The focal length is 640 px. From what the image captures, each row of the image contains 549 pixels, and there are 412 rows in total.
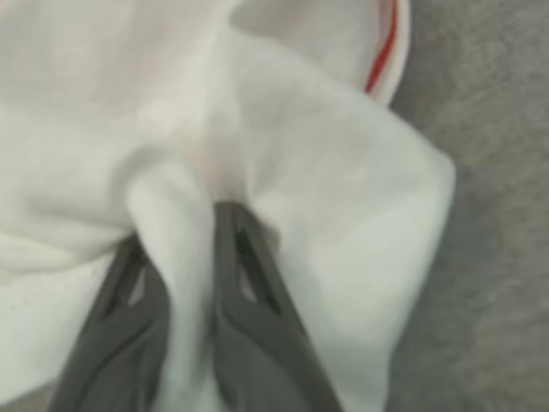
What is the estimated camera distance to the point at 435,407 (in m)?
0.106

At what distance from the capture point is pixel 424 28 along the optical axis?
0.124 meters

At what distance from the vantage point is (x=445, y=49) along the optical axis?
0.121 meters

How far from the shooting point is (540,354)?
0.101 metres

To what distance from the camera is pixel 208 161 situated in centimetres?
10.1

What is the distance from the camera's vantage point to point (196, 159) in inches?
3.96

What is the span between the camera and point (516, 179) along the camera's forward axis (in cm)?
10.9

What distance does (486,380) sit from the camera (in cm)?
10.3
